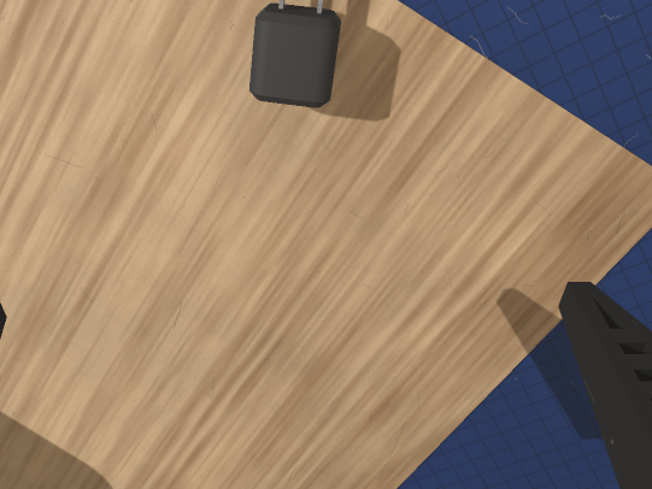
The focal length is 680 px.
| the spot at pixel (77, 71) left or right of hand | Left |
| L/R of the spot at pixel (183, 354) w.r.t. gripper | Left |
| the charger sideways correction | 0.6 centimetres to the right |
| fingers to the charger forward along the approach axis | 10.9 centimetres |
